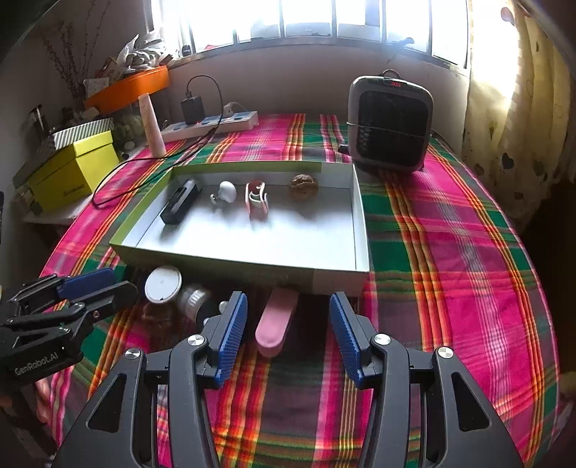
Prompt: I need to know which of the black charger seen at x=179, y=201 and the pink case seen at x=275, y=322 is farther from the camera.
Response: The black charger

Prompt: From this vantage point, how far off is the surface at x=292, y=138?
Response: 38.3 cm

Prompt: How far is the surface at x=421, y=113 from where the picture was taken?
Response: 20.8 cm

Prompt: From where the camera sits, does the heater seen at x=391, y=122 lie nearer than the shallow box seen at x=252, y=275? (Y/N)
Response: N

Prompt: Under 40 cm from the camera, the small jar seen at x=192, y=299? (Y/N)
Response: Y

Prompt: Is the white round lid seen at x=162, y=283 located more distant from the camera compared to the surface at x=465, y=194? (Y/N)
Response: N

